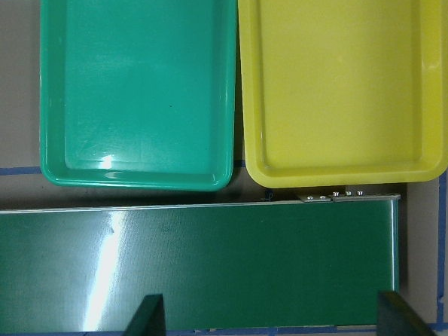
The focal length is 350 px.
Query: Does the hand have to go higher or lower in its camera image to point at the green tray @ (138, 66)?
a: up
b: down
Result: a: up
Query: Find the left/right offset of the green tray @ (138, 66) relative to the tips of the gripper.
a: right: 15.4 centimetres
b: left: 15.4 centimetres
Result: b: left: 15.4 centimetres
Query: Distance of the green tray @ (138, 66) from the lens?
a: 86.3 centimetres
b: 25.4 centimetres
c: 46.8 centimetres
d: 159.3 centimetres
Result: c: 46.8 centimetres
